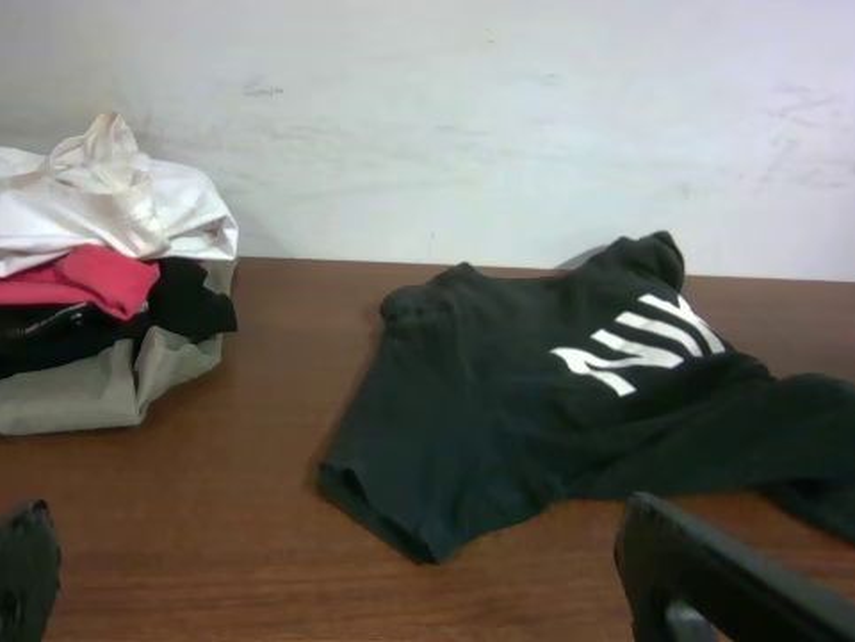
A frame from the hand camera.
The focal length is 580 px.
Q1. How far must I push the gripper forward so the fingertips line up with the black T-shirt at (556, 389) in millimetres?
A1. approx. 289 millimetres

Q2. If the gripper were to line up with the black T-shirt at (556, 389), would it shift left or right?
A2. right

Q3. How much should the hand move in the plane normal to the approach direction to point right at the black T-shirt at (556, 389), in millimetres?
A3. 157 millimetres to the right and 158 millimetres down

